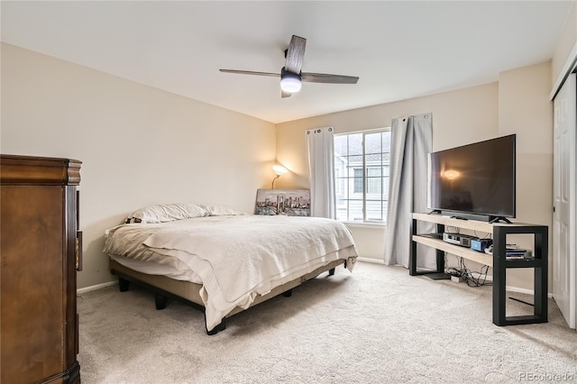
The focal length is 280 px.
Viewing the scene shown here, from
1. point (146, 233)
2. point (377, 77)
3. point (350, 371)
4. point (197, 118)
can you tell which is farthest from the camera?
point (197, 118)

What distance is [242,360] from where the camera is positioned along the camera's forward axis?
5.65 feet

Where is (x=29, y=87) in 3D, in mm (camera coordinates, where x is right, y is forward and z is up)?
(-2422, 2584, 973)

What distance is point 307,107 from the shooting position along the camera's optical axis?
4434 mm

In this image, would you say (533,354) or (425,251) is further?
(425,251)

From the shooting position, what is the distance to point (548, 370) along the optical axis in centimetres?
162

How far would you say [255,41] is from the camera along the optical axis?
2449mm

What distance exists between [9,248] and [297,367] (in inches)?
60.5

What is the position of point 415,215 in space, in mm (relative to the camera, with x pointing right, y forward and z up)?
(1611, 3516, -304)

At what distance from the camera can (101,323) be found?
2.22m

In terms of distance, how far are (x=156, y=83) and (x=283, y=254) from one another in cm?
266

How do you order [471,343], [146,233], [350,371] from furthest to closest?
[146,233]
[471,343]
[350,371]

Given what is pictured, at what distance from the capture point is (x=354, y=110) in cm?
453

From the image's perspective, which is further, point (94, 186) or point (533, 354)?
point (94, 186)

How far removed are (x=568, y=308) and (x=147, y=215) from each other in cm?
399

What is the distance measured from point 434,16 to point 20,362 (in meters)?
3.16

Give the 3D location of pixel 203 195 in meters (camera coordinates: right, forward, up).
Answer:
(-1.28, 4.14, -0.05)

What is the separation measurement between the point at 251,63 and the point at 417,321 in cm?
285

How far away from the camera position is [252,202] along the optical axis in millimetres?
5020

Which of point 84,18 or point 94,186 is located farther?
point 94,186

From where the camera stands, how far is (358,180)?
4598mm

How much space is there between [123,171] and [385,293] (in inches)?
128

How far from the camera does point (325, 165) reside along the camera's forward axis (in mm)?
4746
